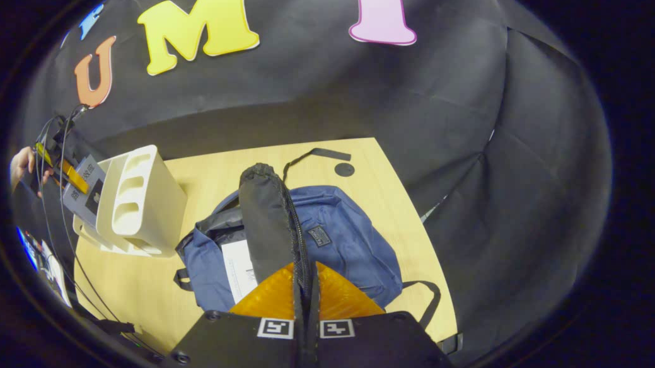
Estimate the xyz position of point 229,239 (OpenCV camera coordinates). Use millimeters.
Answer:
(-204, 131, 386)

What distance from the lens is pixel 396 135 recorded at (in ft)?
2.121

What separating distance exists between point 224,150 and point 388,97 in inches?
21.93

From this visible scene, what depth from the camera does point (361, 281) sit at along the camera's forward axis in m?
0.305

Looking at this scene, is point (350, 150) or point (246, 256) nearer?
point (246, 256)

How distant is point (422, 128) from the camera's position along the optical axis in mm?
603

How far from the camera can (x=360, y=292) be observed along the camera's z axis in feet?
0.323

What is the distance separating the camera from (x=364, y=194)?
20.66 inches

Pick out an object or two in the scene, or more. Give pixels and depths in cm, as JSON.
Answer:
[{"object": "white-covered book", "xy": [237, 268], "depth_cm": 34.0}]

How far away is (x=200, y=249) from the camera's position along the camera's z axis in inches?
14.06

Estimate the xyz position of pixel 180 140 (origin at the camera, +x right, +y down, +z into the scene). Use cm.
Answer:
(-48.3, -17.4, 55.4)

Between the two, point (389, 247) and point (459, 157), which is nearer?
point (389, 247)

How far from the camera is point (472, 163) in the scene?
652mm

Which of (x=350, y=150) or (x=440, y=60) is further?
(x=350, y=150)

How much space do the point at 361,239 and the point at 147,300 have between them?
53.8 centimetres

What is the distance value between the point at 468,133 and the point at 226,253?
0.812 meters

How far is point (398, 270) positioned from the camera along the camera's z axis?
0.316 metres

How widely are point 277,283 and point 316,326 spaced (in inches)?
1.81
